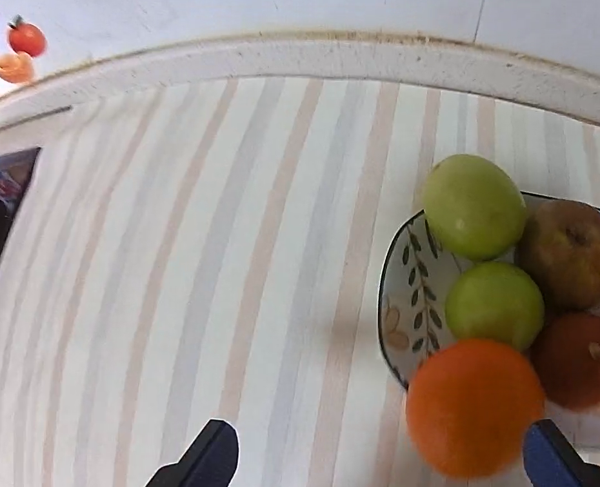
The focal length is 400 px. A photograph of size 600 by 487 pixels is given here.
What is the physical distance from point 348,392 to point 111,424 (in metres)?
0.172

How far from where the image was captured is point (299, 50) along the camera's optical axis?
0.302m

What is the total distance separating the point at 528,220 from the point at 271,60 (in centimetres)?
24.6

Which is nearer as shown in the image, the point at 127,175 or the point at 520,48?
the point at 520,48

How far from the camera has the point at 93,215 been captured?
31.6 cm

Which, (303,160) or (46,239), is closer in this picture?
(303,160)

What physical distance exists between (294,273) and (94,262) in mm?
171

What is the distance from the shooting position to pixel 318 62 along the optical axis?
1.021 feet

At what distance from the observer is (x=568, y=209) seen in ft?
0.578

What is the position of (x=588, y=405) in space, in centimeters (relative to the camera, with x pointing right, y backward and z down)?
(14.7, -15.1, 8.0)

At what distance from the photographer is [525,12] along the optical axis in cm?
21.8

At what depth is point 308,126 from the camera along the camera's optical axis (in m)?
0.305

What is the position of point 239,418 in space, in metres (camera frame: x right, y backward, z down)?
(-0.040, -0.224, 0.105)

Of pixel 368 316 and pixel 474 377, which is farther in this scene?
pixel 368 316

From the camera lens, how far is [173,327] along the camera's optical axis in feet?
0.844

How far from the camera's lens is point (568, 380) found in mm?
151

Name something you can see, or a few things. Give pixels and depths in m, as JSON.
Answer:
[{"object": "dark red-brown fruit", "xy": [576, 362], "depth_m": 0.149}, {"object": "brownish apple", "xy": [570, 255], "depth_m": 0.165}, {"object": "striped mat", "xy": [221, 275], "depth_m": 0.265}]

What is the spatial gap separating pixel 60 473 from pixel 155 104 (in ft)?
1.083
